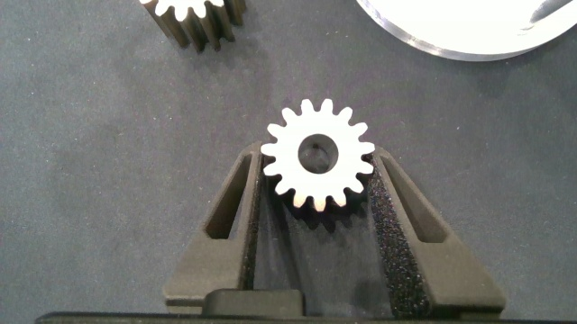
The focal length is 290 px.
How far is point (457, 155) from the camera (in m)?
0.135
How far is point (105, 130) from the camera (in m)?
0.130
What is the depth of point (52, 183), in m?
0.127
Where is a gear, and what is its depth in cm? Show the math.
Location: (319, 130)
Edge pixels: (316, 112), (320, 211)
Size in the image = √((320 − 316)² + (211 − 112)²) = 99 px
Physical size ≈ 3.8 cm
Depth = focal length × physical size / size in the image = 290 × 3.8 / 99 = 11.1 cm
